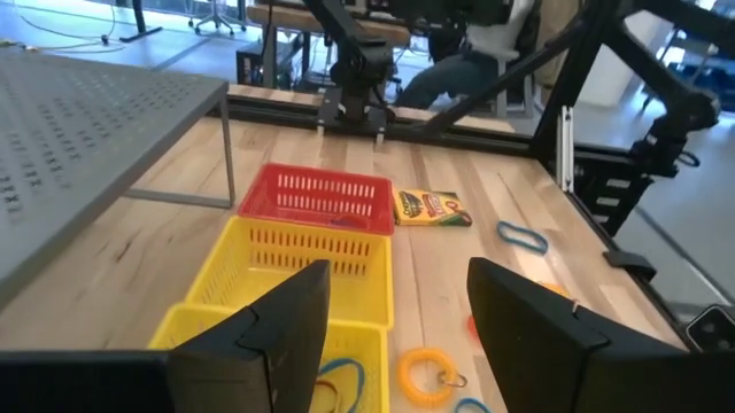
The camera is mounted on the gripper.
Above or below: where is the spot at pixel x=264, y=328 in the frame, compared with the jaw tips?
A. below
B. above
A
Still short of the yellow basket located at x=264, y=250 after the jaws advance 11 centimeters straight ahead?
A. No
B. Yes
B
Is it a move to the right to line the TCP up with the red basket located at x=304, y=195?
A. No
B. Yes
A
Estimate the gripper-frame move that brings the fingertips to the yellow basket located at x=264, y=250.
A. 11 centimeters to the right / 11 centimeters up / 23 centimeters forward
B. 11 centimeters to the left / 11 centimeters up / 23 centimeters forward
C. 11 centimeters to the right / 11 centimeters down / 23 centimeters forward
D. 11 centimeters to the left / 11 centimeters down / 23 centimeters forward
D
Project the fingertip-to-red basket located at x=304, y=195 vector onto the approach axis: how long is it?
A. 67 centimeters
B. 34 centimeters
B
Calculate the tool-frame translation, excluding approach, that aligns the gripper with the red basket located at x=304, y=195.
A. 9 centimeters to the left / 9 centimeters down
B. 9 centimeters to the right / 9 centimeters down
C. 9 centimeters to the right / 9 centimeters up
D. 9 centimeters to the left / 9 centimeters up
A
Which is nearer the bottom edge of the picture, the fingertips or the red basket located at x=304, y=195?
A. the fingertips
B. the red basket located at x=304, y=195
A
